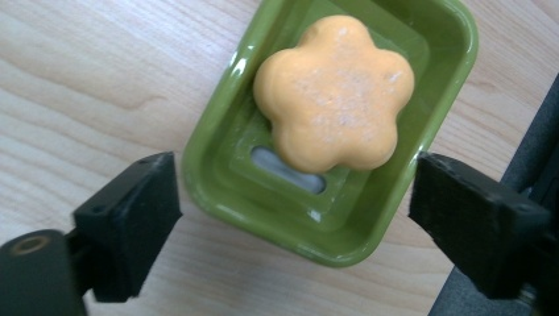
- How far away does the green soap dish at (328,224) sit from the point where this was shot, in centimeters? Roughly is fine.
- That's 15 cm.
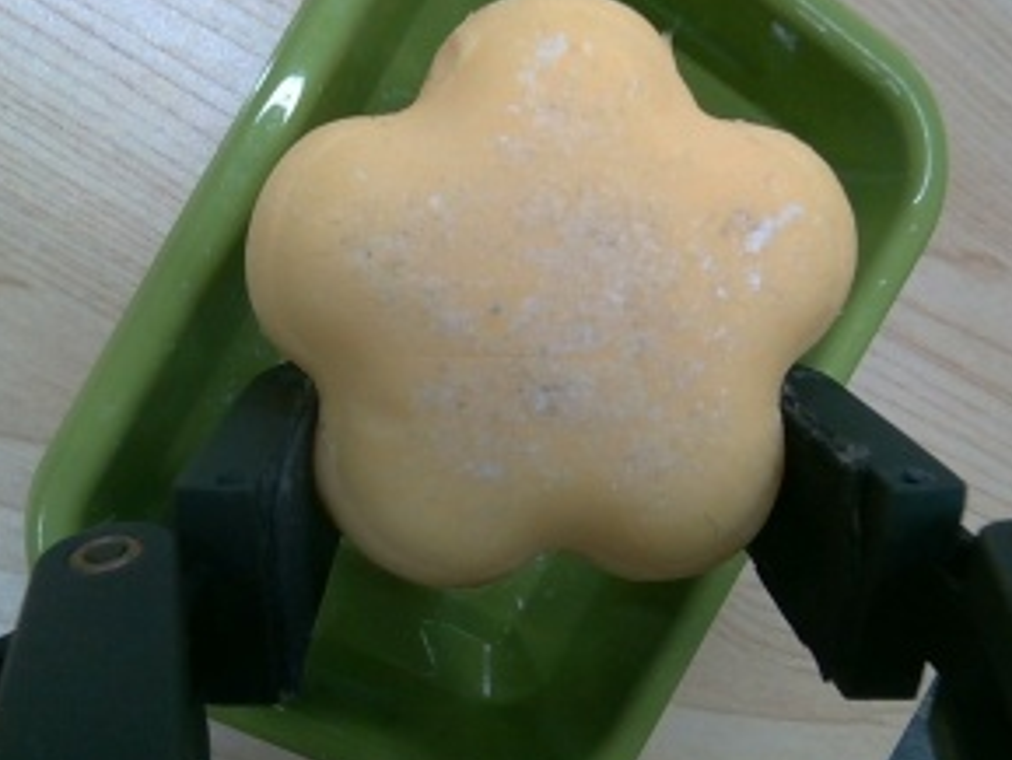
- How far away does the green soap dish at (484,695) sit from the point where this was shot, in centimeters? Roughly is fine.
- That's 13 cm.
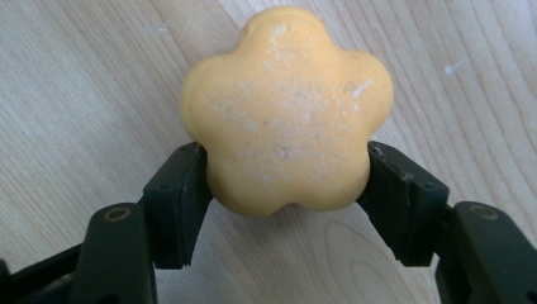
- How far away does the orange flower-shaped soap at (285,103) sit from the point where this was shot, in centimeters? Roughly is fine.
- That's 7 cm.
